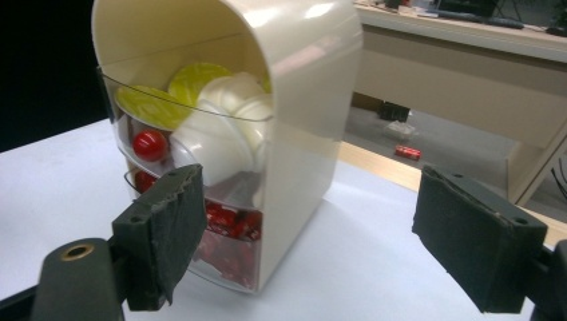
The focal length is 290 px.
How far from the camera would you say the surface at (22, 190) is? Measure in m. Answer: 0.313 m.
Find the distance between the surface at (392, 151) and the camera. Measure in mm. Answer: 1804 mm.
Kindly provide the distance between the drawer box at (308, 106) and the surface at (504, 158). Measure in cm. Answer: 222.3 cm.
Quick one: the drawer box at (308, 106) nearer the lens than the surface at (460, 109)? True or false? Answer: True.
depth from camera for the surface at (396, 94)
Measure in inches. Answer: 60.8 in.
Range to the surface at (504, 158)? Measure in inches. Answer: 73.8 in.
